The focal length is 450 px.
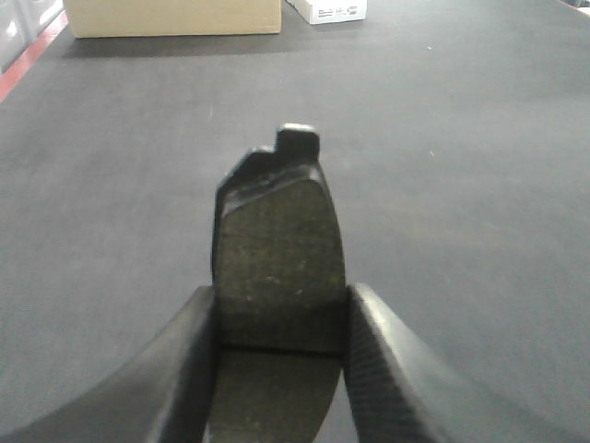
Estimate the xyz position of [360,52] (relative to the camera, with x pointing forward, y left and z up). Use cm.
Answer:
(91.8, -15.7, 30.1)

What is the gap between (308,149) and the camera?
0.393ft

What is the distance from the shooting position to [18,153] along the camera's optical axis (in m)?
0.63

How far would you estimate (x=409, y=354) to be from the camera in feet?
0.29

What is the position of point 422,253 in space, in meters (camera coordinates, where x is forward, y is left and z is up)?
(0.466, -0.143, -0.053)

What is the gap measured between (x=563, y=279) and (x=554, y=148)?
256 millimetres

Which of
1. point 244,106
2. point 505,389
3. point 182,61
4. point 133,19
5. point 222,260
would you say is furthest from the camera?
point 133,19

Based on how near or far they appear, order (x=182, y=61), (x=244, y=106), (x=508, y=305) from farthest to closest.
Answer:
(x=182, y=61)
(x=244, y=106)
(x=508, y=305)

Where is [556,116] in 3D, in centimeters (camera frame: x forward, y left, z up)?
(69.3, -41.4, 12.9)

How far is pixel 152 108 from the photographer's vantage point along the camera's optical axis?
732mm

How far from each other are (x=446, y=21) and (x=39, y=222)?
957mm

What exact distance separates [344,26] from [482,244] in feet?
2.37

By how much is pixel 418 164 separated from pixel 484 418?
55.3cm

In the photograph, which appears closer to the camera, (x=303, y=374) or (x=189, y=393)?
(x=189, y=393)

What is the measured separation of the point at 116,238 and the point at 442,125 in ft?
1.57

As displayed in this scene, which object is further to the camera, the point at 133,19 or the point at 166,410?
the point at 133,19

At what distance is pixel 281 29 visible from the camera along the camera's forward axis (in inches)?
40.78

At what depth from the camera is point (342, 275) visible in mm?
115

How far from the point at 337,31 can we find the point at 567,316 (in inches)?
30.91

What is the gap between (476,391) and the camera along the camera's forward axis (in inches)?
2.97

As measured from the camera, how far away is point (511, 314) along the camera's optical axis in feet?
1.33

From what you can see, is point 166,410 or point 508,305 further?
point 508,305

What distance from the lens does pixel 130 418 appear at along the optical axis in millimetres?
67
